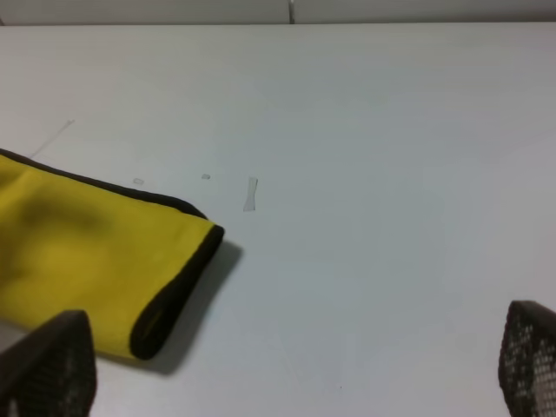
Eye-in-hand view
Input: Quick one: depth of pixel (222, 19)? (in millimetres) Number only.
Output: 649
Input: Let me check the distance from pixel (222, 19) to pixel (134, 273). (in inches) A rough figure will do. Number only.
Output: 15
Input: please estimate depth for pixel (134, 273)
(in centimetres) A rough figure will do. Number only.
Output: 41
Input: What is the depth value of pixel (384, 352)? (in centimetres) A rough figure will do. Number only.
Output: 37
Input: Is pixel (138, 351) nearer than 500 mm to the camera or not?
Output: yes
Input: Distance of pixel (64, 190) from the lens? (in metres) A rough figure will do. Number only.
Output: 0.44
